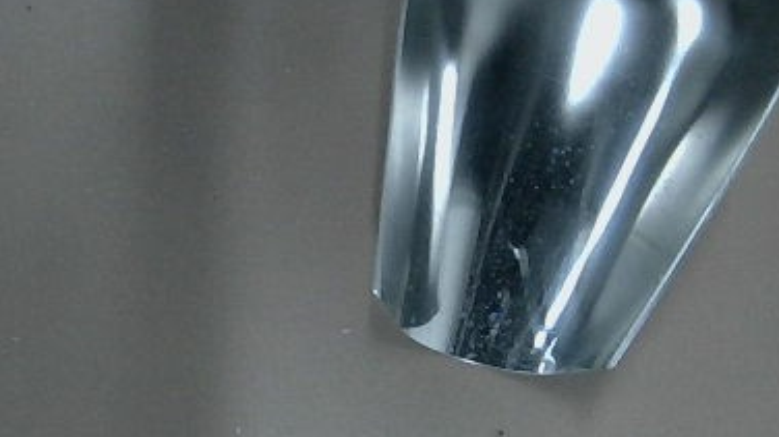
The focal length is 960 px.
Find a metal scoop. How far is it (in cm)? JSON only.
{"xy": [608, 15], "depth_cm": 24.6}
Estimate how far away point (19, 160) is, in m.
0.281
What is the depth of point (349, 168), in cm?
27.9
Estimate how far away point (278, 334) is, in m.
0.284
